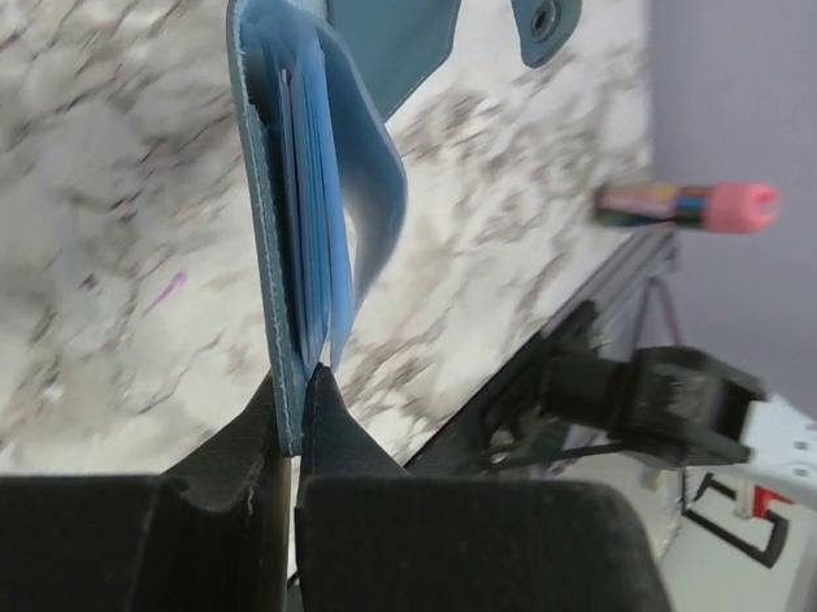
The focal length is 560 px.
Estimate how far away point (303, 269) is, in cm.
9.7
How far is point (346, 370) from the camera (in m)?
0.335
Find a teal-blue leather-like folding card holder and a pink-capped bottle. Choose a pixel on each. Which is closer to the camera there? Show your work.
Teal-blue leather-like folding card holder: at (382, 33), depth ≈ 15.7 cm
Pink-capped bottle: at (726, 208), depth ≈ 45.0 cm
Depths: 15.7 < 45.0
Closer: teal-blue leather-like folding card holder
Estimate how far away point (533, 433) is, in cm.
49.2
